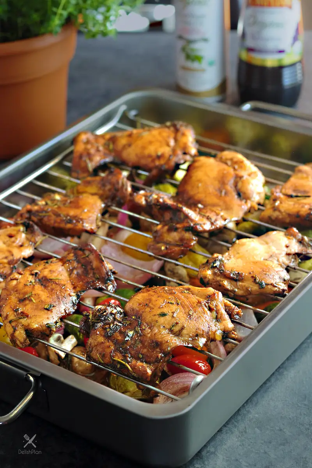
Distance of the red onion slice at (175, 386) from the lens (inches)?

About 23.3 in.

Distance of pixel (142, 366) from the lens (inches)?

About 22.6 in.

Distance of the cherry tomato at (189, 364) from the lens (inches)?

About 23.9 in.

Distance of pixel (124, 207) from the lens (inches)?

About 30.1 in.

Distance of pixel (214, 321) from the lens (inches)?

About 23.6 in.

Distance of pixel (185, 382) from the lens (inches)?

About 23.3 in.

